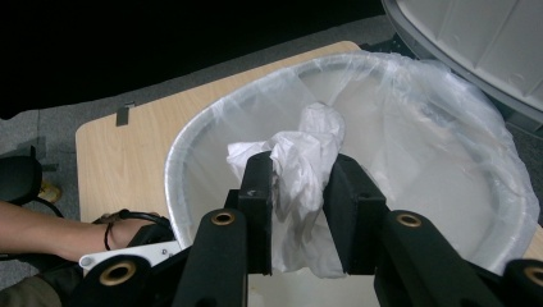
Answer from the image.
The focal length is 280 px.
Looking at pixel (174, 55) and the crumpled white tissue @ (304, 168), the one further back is pixel (174, 55).
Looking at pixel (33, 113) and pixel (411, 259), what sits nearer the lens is pixel (411, 259).
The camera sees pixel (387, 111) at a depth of 23.3cm.
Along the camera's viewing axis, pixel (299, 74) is 22.3cm out.
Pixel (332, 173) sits 9.8cm from the camera.
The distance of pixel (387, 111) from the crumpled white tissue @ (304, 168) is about 16.4cm.
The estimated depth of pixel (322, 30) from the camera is 142.3cm.
